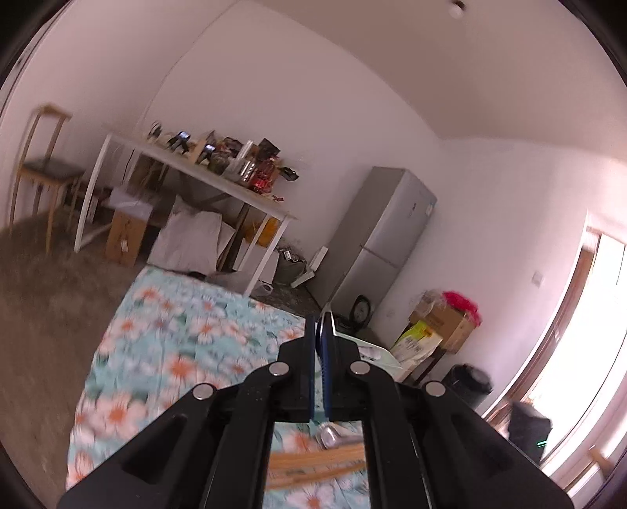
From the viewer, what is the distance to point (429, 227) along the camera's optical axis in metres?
2.427

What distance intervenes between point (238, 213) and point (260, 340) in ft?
6.386

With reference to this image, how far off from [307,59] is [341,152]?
46.63 inches

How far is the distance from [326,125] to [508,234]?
2106 millimetres

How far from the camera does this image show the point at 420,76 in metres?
1.848

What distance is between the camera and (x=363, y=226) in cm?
233.5

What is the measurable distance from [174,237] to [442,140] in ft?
11.015

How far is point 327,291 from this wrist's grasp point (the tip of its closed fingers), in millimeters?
2308

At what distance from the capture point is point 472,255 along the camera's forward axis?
1868 mm

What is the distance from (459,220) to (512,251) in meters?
0.704

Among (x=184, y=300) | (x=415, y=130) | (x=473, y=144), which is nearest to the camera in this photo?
(x=184, y=300)

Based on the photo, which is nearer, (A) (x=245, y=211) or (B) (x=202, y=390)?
(B) (x=202, y=390)

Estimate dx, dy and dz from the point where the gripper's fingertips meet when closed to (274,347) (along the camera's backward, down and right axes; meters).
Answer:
(-0.333, 0.134, -0.079)

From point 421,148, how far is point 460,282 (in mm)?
1868

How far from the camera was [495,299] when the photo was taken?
153.9 cm

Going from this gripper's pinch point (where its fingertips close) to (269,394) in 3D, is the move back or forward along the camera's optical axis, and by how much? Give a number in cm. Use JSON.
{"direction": "back", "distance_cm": 6.7}

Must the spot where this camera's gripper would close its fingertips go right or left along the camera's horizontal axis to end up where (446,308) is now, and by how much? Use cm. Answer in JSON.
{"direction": "right", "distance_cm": 102.3}

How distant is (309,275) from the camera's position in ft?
8.437

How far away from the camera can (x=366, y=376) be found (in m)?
0.071

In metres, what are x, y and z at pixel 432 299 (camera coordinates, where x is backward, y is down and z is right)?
(-1.746, 0.283, 0.945)

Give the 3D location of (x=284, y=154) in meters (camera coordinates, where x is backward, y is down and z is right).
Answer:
(-2.247, -1.103, -0.290)

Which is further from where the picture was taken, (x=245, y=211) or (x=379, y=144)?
(x=379, y=144)

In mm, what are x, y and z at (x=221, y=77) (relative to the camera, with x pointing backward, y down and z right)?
(-1751, -1875, -919)

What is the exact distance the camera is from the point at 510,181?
167.7 cm

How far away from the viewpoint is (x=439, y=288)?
2.072 metres

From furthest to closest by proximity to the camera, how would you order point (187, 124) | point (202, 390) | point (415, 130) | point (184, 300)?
point (415, 130) → point (187, 124) → point (184, 300) → point (202, 390)

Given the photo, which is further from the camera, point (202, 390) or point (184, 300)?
point (184, 300)
